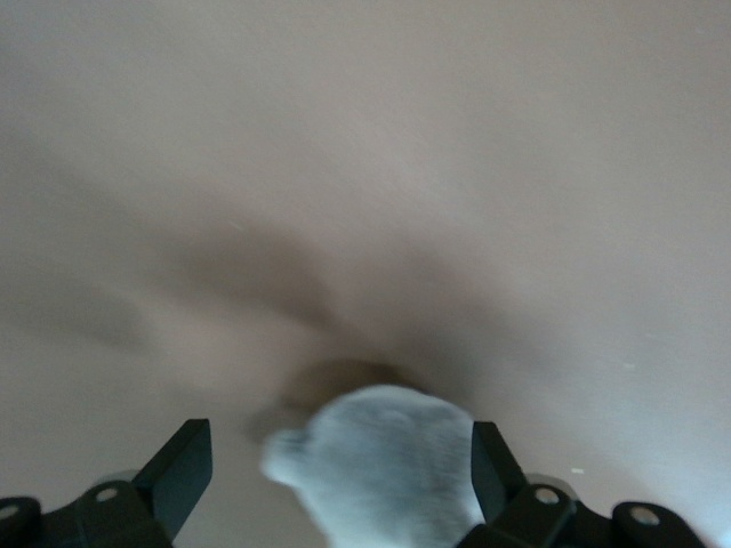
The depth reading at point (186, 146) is 6.9 inches.
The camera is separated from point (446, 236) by 8.7 inches.
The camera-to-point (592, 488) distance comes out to 12.7 inches.
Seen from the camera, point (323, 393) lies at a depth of 9.0 inches.
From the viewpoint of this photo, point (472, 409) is 10.3 inches away.
